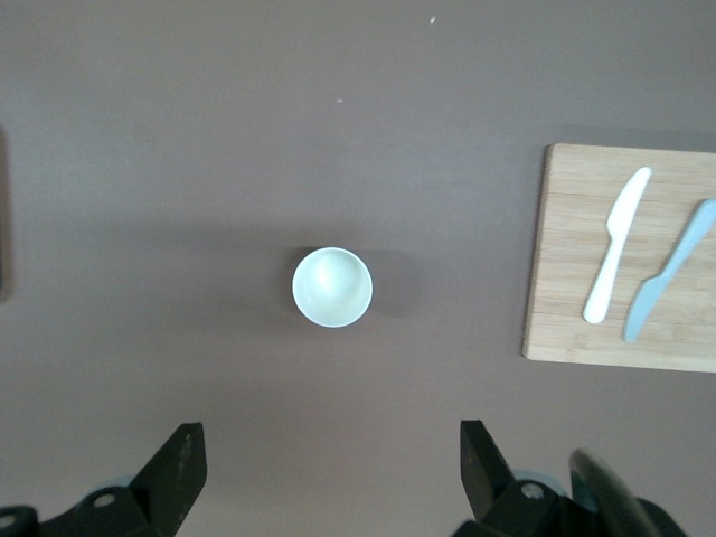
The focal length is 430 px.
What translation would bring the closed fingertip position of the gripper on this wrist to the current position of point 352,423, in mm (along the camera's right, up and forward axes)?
(2, -122, 348)

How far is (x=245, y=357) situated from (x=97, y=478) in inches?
9.71

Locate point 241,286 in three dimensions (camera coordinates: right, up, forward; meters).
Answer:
(-0.136, -0.019, 0.493)

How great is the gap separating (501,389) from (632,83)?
0.36 meters

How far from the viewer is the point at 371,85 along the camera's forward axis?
0.46 metres

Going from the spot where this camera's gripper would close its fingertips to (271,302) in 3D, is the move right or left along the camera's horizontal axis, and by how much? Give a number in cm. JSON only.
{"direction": "left", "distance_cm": 9.1}

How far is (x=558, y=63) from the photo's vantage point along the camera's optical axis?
45.1 centimetres

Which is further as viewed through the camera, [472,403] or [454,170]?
[472,403]

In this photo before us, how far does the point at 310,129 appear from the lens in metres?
0.47

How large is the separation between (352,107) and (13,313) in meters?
0.46

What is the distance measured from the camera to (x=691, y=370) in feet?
1.58

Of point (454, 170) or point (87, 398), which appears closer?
point (454, 170)

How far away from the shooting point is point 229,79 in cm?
46.2

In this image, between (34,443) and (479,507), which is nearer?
(479,507)

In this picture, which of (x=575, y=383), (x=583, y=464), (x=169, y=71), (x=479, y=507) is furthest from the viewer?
(x=575, y=383)

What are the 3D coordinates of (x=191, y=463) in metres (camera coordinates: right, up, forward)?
(-0.054, -0.062, 0.138)

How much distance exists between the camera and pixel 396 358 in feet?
1.64

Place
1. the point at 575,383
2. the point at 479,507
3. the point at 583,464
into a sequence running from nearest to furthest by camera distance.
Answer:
the point at 479,507 < the point at 583,464 < the point at 575,383

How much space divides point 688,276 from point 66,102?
2.309ft

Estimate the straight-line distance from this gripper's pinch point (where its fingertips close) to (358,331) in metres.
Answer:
0.33

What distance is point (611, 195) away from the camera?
455 mm

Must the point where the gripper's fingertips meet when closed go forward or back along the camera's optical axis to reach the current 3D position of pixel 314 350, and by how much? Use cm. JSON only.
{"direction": "forward", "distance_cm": 33.7}

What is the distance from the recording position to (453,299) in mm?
489

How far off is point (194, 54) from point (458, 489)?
0.58 meters

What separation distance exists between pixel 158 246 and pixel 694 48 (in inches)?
24.07

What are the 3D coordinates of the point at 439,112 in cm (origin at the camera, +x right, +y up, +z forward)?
(8.4, 16.9, 46.1)

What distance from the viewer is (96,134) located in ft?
1.55
